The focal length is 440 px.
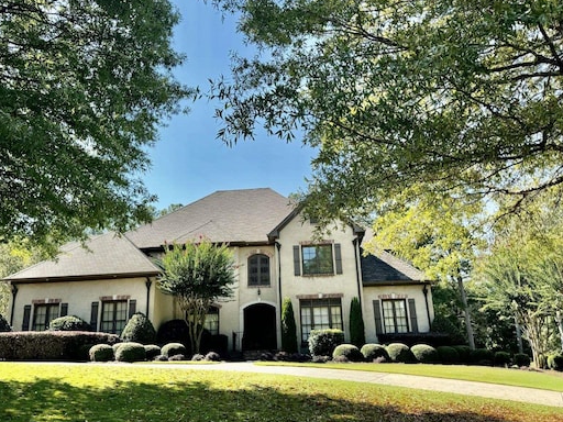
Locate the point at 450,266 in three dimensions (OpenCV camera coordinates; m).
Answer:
(4.19, 1.38, 11.06)

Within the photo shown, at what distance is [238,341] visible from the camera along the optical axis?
2100cm

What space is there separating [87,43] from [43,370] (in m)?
8.01

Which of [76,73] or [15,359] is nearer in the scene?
[76,73]

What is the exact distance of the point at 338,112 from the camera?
554 cm

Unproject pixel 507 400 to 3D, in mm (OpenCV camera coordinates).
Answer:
(4943, 4154, 9739)

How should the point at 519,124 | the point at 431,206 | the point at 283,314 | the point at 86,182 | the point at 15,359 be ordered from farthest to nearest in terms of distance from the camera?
the point at 283,314 → the point at 15,359 → the point at 431,206 → the point at 86,182 → the point at 519,124

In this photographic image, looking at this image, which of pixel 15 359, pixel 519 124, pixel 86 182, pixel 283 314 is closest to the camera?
pixel 519 124

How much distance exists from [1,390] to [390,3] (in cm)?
952

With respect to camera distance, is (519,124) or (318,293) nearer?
(519,124)

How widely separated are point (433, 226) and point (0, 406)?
896 cm

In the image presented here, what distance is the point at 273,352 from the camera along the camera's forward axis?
63.1 feet

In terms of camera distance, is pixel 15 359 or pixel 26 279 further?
pixel 26 279

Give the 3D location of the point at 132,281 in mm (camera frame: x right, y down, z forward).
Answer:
(-7045, 3357, 20808)

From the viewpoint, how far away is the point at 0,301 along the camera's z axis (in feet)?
108

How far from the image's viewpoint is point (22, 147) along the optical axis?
642cm

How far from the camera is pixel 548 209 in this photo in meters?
10.4

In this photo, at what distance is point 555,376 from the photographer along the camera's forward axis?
1605cm

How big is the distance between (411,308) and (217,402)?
1461cm

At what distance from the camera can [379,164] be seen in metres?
6.76

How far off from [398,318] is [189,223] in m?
12.3

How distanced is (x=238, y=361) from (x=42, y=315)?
1071cm

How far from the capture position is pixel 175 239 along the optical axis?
76.8 feet
